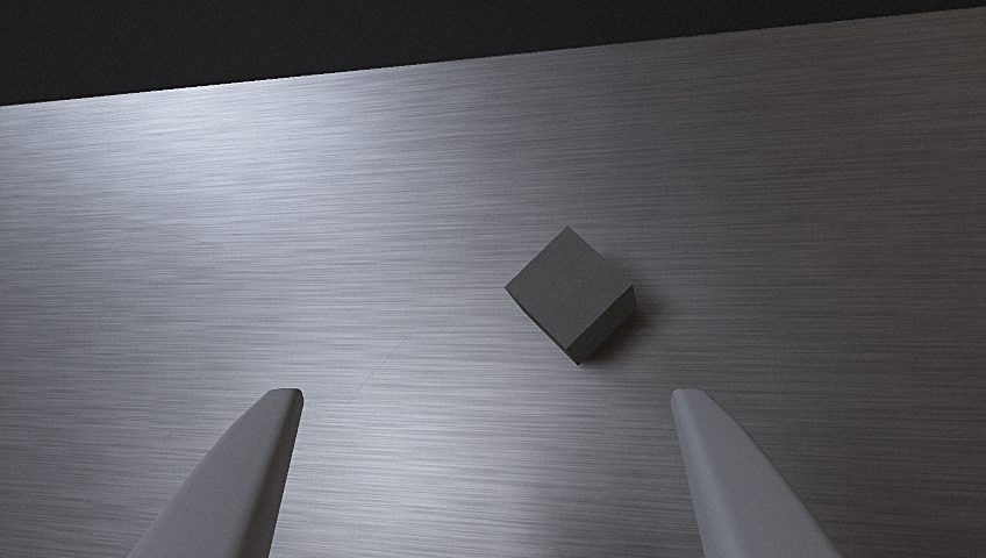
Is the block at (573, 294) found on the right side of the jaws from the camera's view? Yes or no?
Yes.
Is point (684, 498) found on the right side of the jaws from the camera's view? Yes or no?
Yes.
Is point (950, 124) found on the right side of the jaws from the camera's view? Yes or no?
Yes.
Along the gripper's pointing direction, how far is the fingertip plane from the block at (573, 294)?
7.2 cm.
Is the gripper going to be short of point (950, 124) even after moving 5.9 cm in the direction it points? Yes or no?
Yes.
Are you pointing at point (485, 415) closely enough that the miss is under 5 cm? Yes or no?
No.
